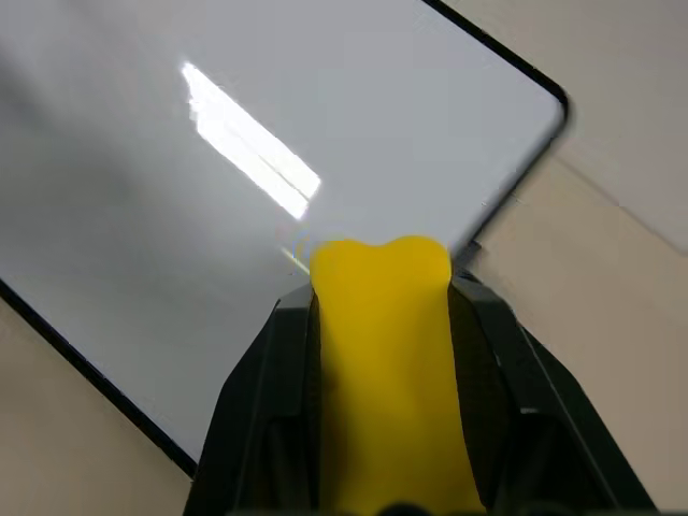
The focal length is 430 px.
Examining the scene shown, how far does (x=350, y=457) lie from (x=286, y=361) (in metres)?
0.027

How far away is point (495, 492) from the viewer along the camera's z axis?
6.7 cm

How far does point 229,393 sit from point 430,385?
4.2cm

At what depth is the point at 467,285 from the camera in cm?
9.1

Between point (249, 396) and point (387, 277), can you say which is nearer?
point (249, 396)

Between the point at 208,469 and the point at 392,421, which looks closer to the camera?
the point at 208,469

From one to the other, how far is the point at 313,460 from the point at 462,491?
3.0 centimetres

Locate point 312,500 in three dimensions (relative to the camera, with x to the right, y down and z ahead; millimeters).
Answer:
(-4, 39, 68)

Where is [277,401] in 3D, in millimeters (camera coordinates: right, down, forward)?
(-9, 21, 62)

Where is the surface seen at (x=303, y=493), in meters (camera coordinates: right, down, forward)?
(-0.005, 0.037, 0.067)

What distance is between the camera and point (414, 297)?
93 mm

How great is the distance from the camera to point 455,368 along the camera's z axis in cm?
8.7

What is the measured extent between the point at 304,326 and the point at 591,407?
4.7cm

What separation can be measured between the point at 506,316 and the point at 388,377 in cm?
2.7

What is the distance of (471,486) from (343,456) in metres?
0.024

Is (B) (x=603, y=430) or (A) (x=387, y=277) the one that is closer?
(B) (x=603, y=430)

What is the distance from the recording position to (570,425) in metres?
0.060

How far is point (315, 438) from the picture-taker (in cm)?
6.8

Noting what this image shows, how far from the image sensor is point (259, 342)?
0.075 m

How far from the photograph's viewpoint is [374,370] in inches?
3.41

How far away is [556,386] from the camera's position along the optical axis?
64 mm
